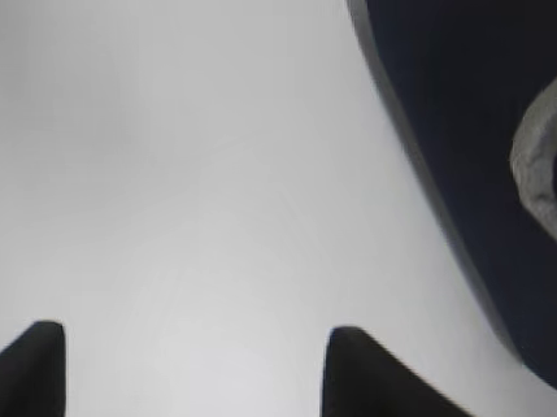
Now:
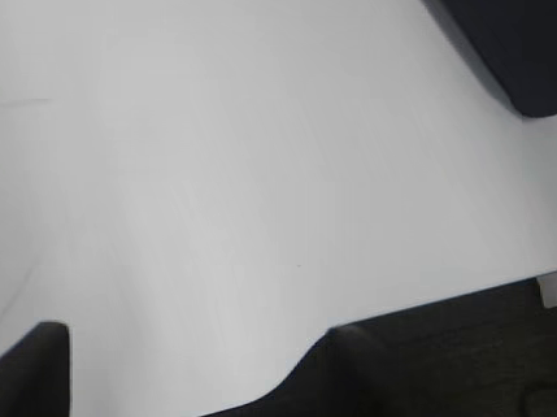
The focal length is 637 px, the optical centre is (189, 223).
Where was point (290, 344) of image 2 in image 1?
out of view
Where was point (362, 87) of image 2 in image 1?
hidden
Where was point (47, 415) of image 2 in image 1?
on the gripper
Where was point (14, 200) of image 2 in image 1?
out of view
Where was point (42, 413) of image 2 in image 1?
on the gripper
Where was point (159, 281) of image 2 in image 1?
out of view
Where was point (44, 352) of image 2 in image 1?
on the gripper
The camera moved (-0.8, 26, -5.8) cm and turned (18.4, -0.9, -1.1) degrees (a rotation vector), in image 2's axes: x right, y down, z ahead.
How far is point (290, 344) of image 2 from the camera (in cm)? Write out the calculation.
Same point in image 1: out of view, so can't triangulate
Depth by eye: about 32.5 cm
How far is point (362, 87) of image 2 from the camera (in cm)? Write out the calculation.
Same point in image 1: hidden, so can't triangulate
Depth by eye: about 36.9 cm
